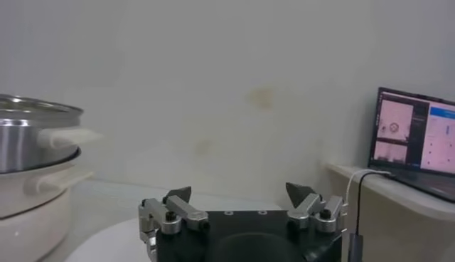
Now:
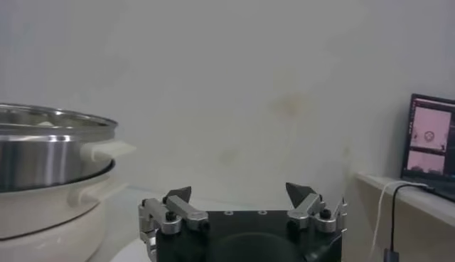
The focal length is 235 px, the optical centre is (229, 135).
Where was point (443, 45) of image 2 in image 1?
[407, 42]
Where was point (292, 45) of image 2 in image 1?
[267, 37]
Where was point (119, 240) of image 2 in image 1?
[87, 232]
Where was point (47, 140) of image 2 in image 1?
[1, 124]
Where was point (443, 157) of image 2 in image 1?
[406, 147]
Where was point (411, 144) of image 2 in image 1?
[378, 135]
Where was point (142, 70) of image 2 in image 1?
[114, 59]
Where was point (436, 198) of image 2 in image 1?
[397, 184]
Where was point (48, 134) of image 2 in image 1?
[3, 118]
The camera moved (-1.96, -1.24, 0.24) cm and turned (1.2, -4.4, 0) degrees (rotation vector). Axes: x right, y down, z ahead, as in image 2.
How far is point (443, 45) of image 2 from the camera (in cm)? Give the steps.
Same point in image 1: (407, 42)
Lens distortion: small
Corrected for the turn = (407, 42) rotated by (-1.2, 4.4, 0) degrees = (436, 42)
Shift in x = 436 − 443 = -7 px, too small to triangulate
Depth ≈ 70.3 cm
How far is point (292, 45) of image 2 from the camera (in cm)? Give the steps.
Same point in image 1: (267, 37)
Lens distortion: small
Corrected for the turn = (267, 37) rotated by (-1.2, 4.4, 0) degrees = (285, 41)
Shift in x = 285 − 292 = -7 px, too small to triangulate
Depth ≈ 68.8 cm
